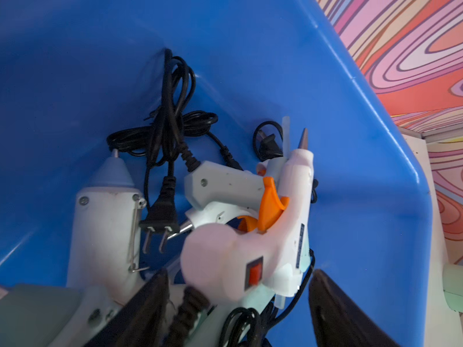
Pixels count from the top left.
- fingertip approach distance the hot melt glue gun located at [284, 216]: 4 cm
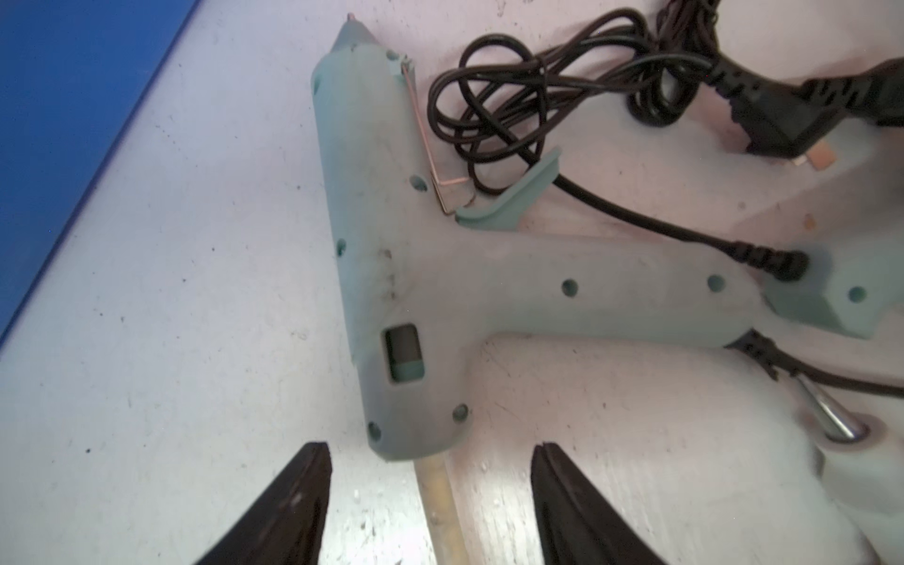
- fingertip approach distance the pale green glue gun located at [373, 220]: 4 cm
